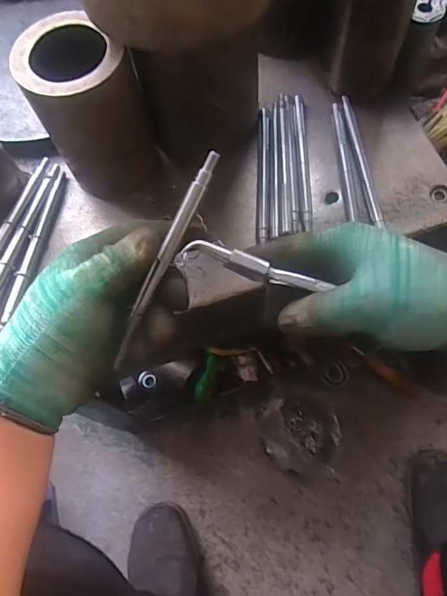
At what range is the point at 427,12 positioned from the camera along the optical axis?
1.398 feet

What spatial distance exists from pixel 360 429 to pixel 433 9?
0.61 meters

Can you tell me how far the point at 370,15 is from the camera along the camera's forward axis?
397mm

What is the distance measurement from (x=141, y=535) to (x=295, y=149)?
60.9 centimetres

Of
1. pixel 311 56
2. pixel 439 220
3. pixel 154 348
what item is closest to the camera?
pixel 154 348

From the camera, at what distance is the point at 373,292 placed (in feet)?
0.85

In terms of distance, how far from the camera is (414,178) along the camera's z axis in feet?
1.46

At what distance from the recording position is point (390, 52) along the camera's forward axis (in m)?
0.44

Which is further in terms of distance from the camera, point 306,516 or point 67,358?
point 306,516

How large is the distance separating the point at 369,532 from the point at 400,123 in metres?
0.61

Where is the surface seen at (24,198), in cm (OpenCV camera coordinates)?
(-19.4, -9.7, 45.0)

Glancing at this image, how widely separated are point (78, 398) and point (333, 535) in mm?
597

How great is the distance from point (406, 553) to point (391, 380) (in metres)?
0.27

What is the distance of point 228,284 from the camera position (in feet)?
1.36

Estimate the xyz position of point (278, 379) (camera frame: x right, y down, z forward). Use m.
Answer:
(0.097, 0.144, 0.812)

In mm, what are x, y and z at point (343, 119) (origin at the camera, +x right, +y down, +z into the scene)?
(123, -182, 463)

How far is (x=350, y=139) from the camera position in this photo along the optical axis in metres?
0.45

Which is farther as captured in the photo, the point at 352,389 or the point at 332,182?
the point at 352,389

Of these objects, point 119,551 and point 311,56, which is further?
point 119,551

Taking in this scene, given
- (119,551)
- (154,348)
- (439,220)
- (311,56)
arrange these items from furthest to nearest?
(119,551), (311,56), (439,220), (154,348)

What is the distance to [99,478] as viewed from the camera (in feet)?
2.55

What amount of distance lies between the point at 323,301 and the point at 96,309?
0.450ft

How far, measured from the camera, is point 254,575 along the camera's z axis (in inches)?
28.01
